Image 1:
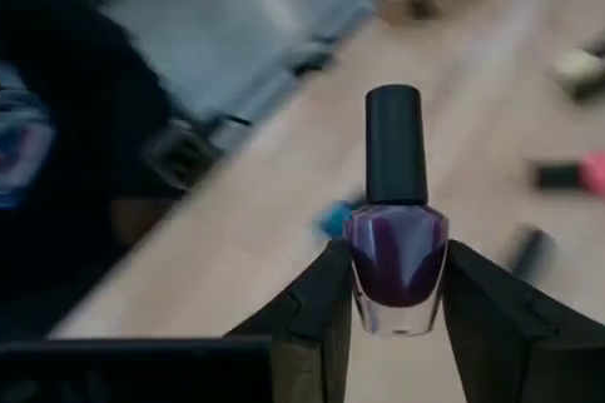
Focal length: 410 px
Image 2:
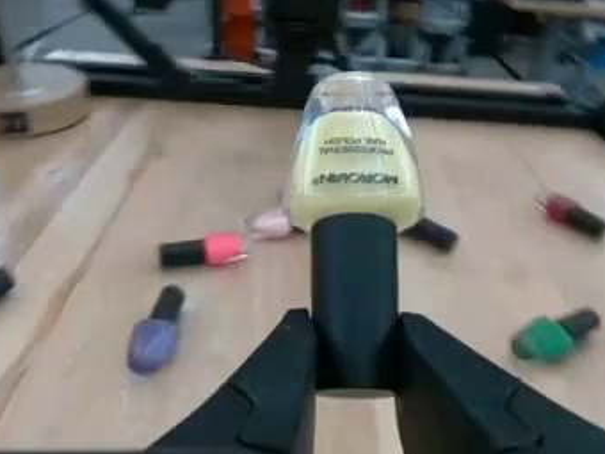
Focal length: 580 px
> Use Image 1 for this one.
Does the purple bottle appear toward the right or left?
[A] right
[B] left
A
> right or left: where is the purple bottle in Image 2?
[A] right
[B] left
B
